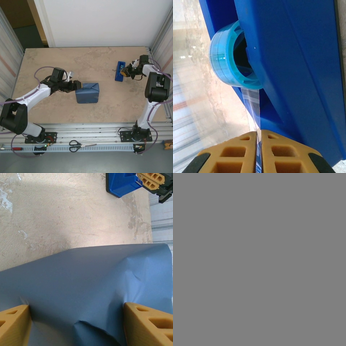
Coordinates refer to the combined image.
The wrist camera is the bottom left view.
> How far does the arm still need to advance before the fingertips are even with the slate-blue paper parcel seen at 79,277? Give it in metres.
About 0.016 metres.
